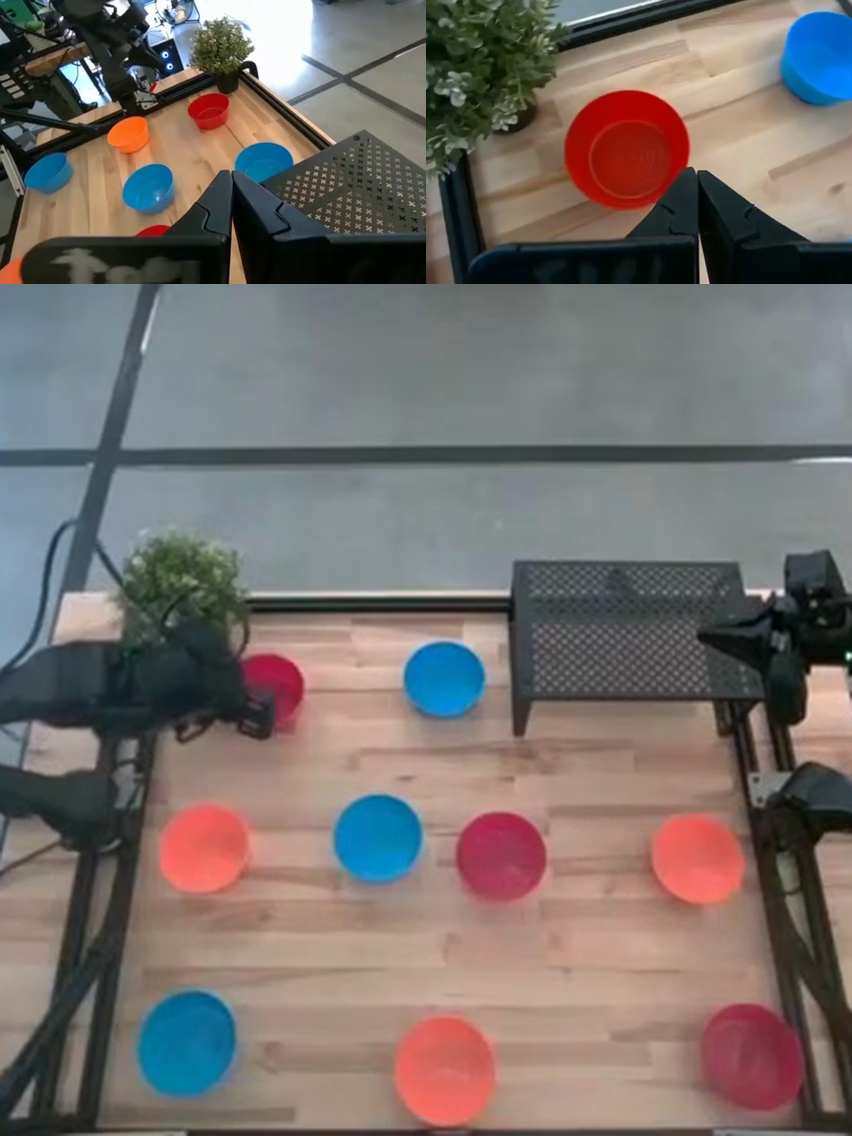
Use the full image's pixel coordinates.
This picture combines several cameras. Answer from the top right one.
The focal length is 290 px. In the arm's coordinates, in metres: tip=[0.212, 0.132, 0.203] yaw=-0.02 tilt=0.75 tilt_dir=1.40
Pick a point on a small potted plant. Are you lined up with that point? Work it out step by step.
Small potted plant: at (446, 53)
Spot straight below the gripper: (656, 225)
Error right in the image ≈ -0.131 m
Error up in the image ≈ 0.076 m
Image right, in the arm's axes = (cos(yaw), sin(yaw)) = (cos(-0.02), sin(-0.02)) = (1.000, -0.020)
Image up, in the arm's axes = (-sin(yaw), cos(yaw)) = (0.020, 1.000)
Move = error right × image right + error up × image up = -0.131 × (1.000, -0.020) + 0.076 × (0.020, 1.000) = (-0.129, 0.079) m
Goal = tip + move = (0.212, 0.132) + (-0.129, 0.079) = (0.083, 0.211) m
Length of the move = √((-0.129)² + 0.079²) = 0.151 m
Lined up (within 0.02 m)? 0.151 ≥ 0.02, so no
